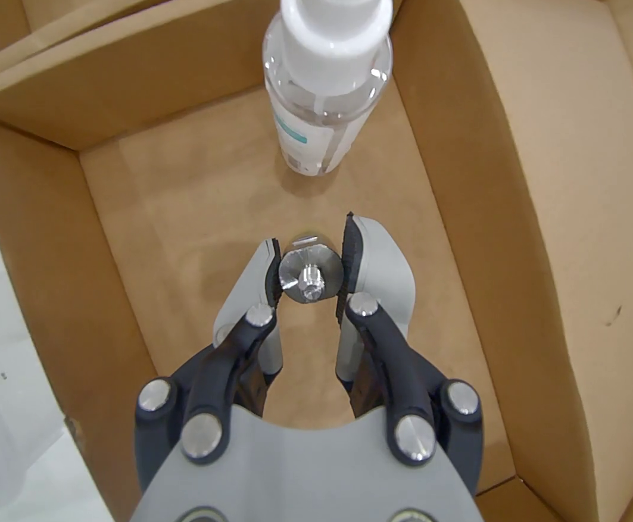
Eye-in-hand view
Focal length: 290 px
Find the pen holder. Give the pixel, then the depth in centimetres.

I can't tell, because I don't see any pen holder.

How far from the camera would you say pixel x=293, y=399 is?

~18.6 cm

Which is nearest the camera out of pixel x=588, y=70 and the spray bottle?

the spray bottle

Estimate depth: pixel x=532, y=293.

~13.3 cm

